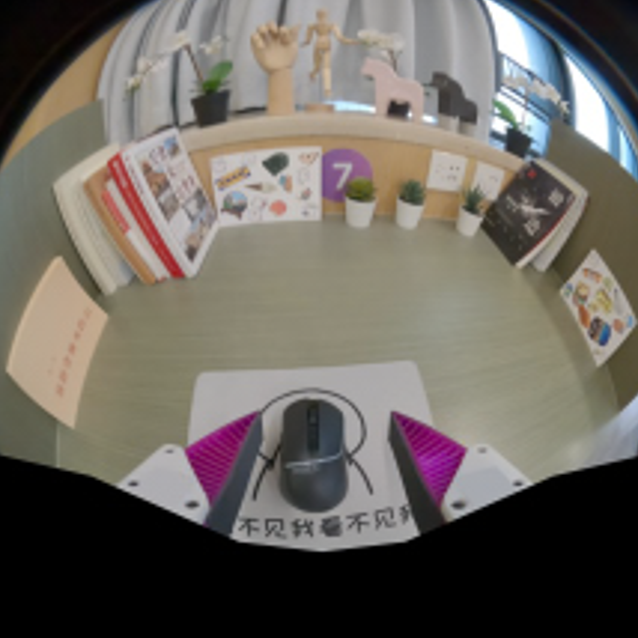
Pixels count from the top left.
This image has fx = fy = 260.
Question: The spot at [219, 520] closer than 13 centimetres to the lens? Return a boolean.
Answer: True

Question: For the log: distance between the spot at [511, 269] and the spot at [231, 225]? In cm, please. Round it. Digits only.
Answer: 65

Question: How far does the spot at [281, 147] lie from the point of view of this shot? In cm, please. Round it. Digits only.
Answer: 44

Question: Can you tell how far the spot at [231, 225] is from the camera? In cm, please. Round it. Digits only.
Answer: 54

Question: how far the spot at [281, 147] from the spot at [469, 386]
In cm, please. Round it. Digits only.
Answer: 53

